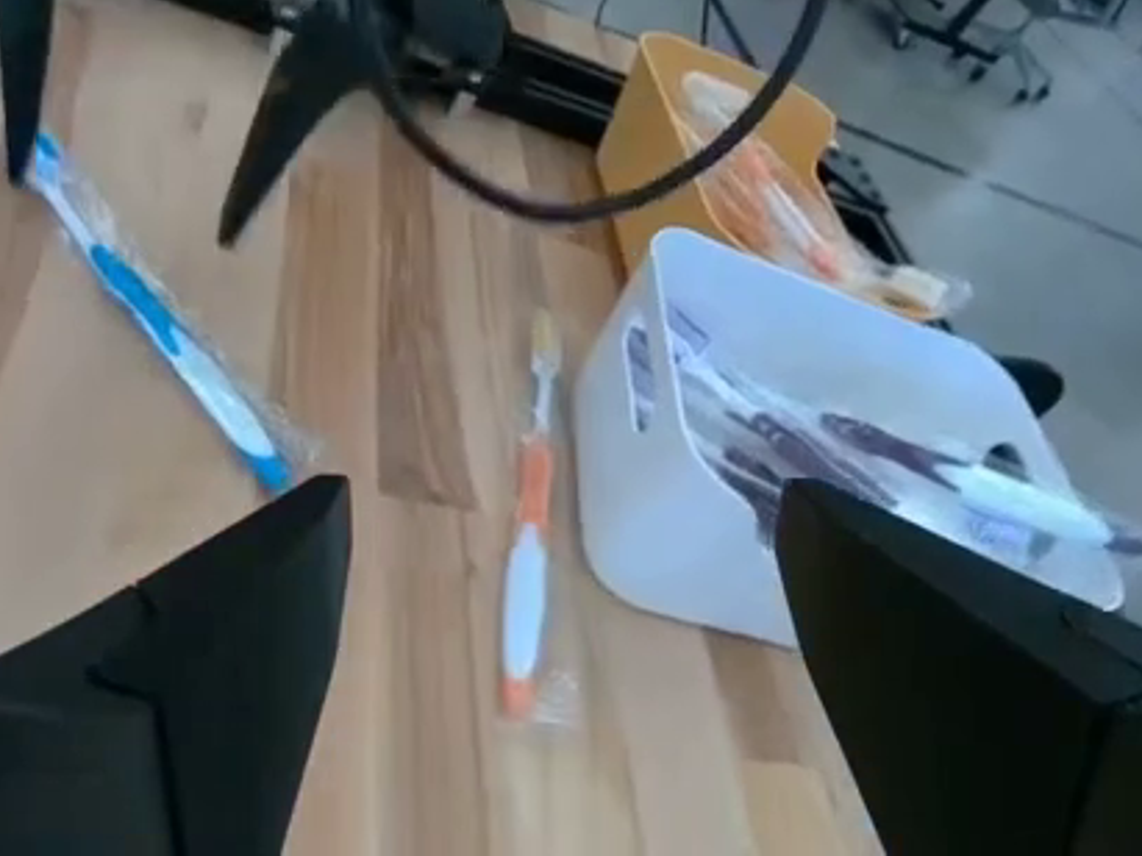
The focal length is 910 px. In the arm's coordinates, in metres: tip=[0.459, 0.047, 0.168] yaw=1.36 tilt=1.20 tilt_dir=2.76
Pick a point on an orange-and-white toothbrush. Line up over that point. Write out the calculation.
Orange-and-white toothbrush: at (532, 548)
Spot straight below the gripper: below the picture
Offset right in the picture: about 0.082 m
Offset up in the picture: about 0.127 m
Picture right, in the arm's axes = (cos(yaw), sin(yaw)) = (cos(1.36), sin(1.36)) = (0.209, 0.978)
Picture up, in the arm's axes = (-sin(yaw), cos(yaw)) = (-0.978, 0.209)
Move = offset right * picture right + offset up * picture up = 0.082 * (0.209, 0.978) + 0.127 * (-0.978, 0.209) = (-0.107, 0.107) m
Target = tip + move = (0.459, 0.047) + (-0.107, 0.107) = (0.352, 0.154) m
Length of the move = sqrt((-0.107)^2 + 0.107^2) = 0.151 m
Lined up already (within 0.02 m)? 0.151 >= 0.02, so no
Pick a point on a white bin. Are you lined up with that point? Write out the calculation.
White bin: at (812, 457)
Spot straight below the gripper: below the picture
Offset right in the picture: about 0.183 m
Offset up in the picture: about 0.166 m
Picture right, in the arm's axes = (cos(yaw), sin(yaw)) = (cos(1.36), sin(1.36)) = (0.209, 0.978)
Picture up, in the arm's axes = (-sin(yaw), cos(yaw)) = (-0.978, 0.209)
Move = offset right * picture right + offset up * picture up = 0.183 * (0.209, 0.978) + 0.166 * (-0.978, 0.209) = (-0.124, 0.214) m
Target = tip + move = (0.459, 0.047) + (-0.124, 0.214) = (0.335, 0.261) m
Length of the move = sqrt((-0.124)^2 + 0.214^2) = 0.247 m
Lined up (within 0.02 m)? 0.247 >= 0.02, so no
